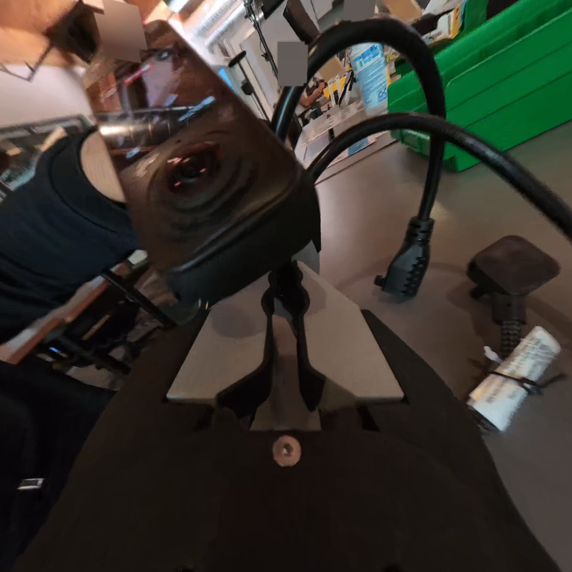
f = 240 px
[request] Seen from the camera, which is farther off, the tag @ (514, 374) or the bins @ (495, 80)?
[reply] bins
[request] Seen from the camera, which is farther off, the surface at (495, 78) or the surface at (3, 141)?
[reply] surface at (3, 141)
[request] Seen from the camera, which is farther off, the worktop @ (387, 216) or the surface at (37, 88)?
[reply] surface at (37, 88)
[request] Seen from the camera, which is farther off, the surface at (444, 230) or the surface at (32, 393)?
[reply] surface at (32, 393)
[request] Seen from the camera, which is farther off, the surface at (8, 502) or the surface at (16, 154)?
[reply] surface at (16, 154)
